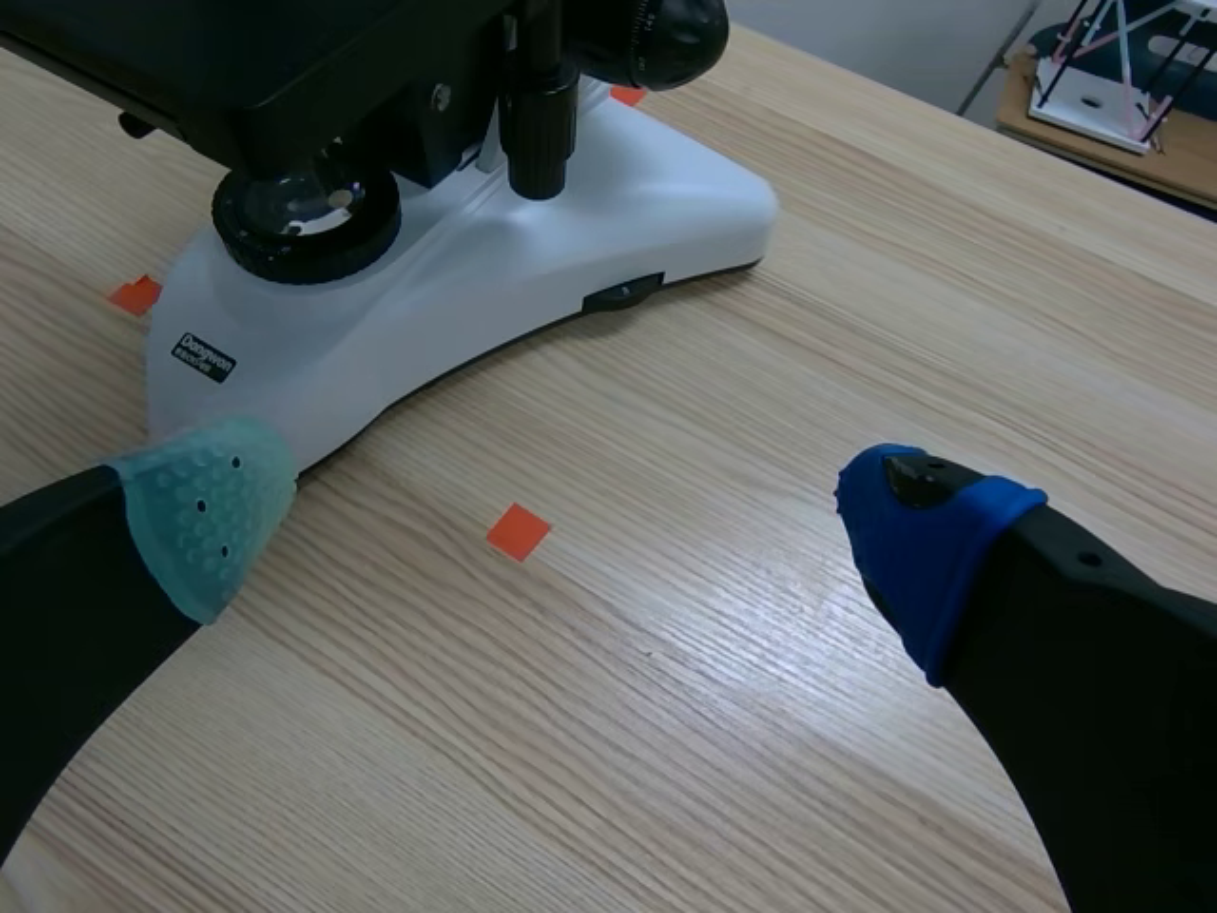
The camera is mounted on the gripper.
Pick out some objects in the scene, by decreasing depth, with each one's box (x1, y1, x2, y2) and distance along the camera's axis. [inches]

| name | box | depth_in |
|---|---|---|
| orange square sticker | [108, 276, 162, 316] | 13.3 |
| orange square sticker | [487, 504, 551, 561] | 11.8 |
| black and white microscope | [0, 0, 778, 472] | 11.5 |
| white and black stand | [146, 84, 778, 470] | 11.5 |

